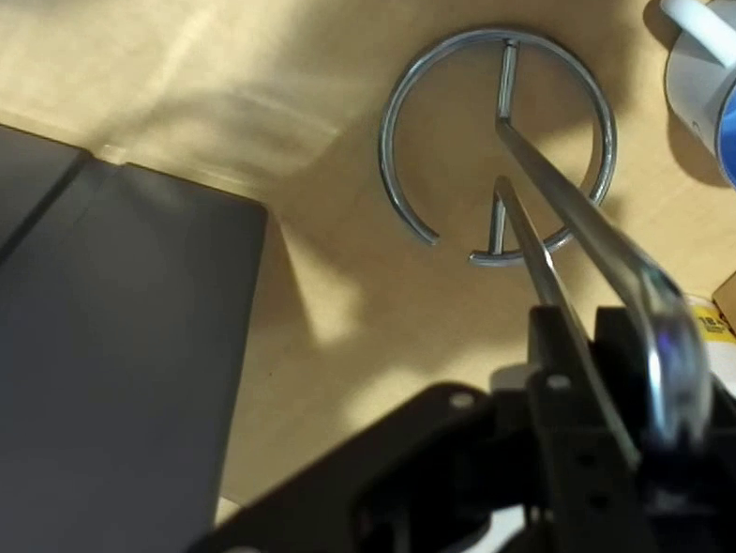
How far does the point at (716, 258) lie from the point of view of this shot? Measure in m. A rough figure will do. Looks like 0.45 meters.
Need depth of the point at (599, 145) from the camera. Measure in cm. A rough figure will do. Its depth is about 41 centimeters.
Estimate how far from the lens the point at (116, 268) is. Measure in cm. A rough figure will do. Close to 33 centimeters.
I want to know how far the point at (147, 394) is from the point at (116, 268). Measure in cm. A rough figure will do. Just about 8 centimeters.
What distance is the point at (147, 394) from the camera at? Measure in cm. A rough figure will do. The camera is 28 centimeters from the point at (147, 394).
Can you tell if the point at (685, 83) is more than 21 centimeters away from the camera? Yes.
